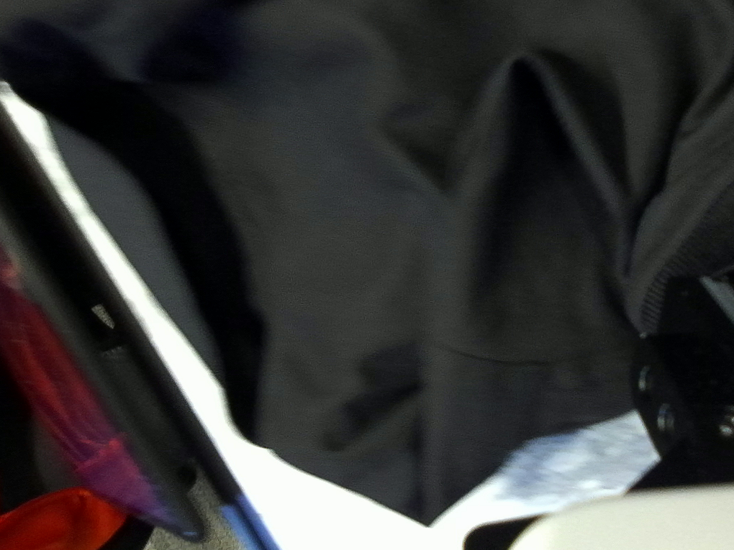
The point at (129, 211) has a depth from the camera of 10.7 in.
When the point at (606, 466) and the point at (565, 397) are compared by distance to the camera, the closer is the point at (565, 397).
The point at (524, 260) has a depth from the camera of 8.7 in.
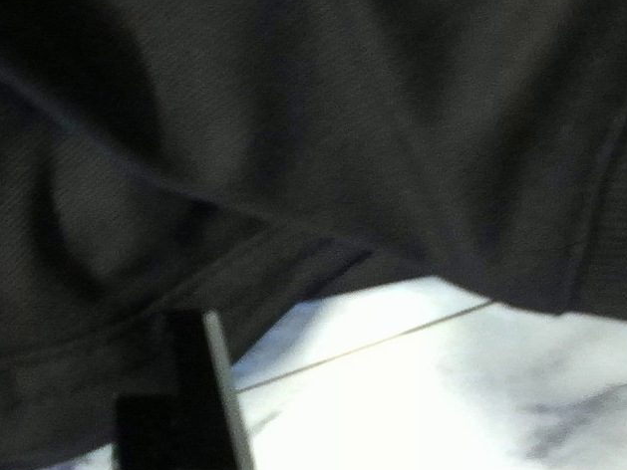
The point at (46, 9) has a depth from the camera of 6.2 in.
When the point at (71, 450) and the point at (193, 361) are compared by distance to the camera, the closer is the point at (193, 361).
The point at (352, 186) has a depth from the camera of 6.8 in.
